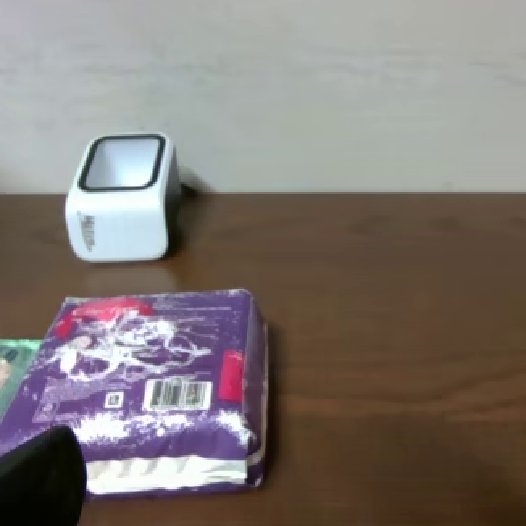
<question>How far does the TCP still need to travel forward to reach the level of the barcode at (171, 394) (mm)?</question>
<answer>135 millimeters</answer>
